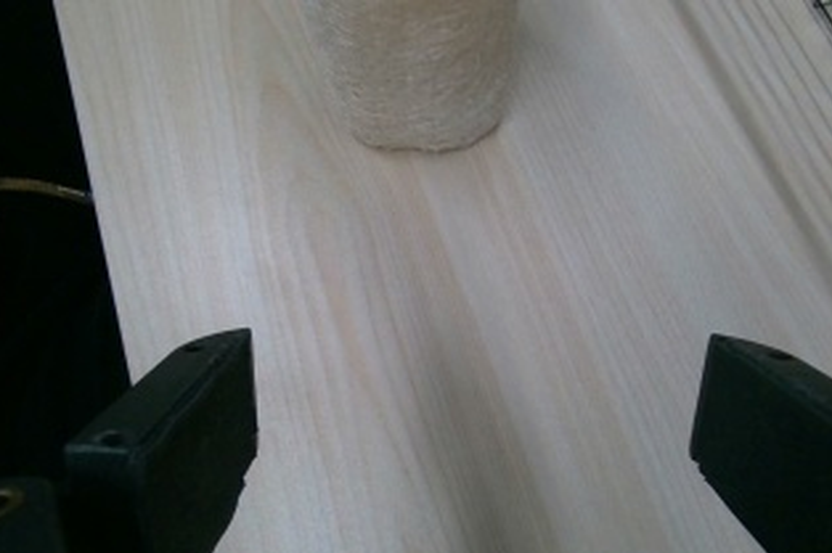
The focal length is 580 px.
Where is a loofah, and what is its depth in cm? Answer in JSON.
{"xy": [417, 54], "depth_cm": 14.4}
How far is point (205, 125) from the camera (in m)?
0.200
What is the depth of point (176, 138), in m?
0.200
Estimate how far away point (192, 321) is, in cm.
18.3
